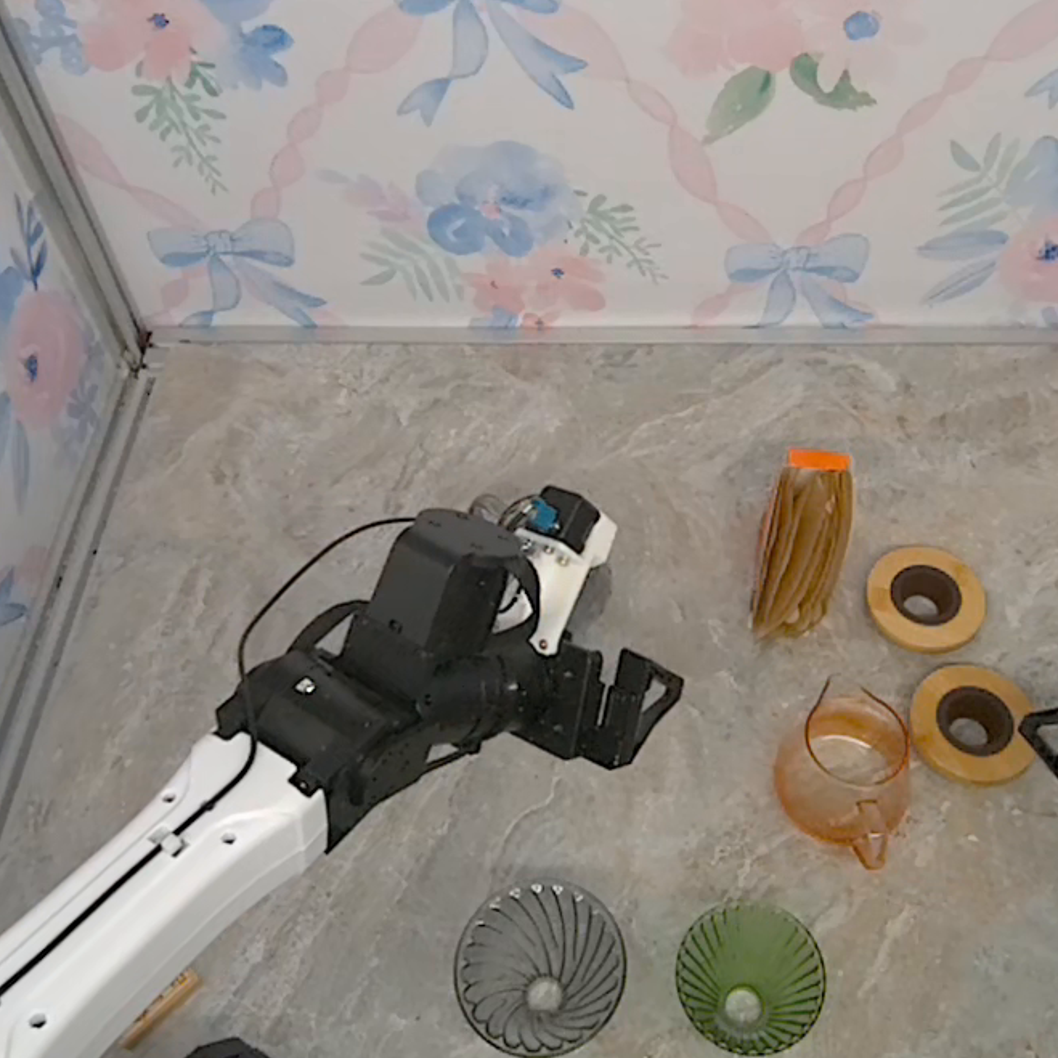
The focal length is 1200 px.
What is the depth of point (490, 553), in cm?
61.0
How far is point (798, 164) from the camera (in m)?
1.132
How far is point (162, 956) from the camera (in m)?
0.475
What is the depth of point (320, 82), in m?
1.070
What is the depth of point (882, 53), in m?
1.047
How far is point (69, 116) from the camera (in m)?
1.081
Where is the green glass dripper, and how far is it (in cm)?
(748, 980), 82.1 cm
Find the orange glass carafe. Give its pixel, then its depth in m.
(834, 787), 0.952 m
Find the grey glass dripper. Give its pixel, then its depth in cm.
(543, 968), 82.3 cm
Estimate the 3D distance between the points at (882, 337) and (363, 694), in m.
0.837
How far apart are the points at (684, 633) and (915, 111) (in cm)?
51.6
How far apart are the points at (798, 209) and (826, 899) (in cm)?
64.7
